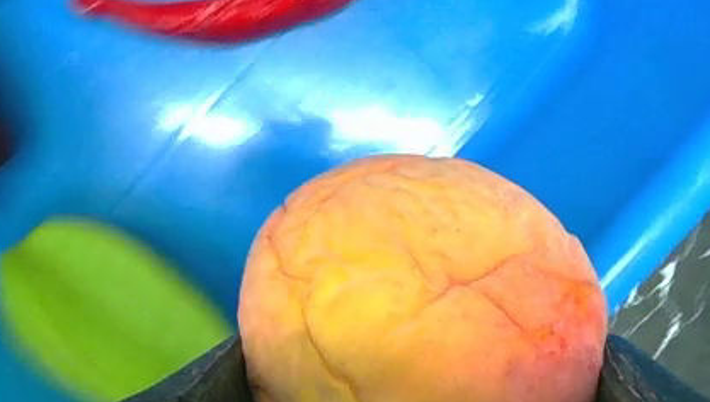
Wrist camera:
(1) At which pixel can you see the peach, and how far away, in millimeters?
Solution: (424, 314), 112 mm
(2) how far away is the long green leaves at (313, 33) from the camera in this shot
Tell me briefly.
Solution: This photo doesn't show any long green leaves.
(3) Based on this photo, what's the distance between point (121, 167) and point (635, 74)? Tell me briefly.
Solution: The 3D distance between point (121, 167) and point (635, 74) comes to 190 mm.
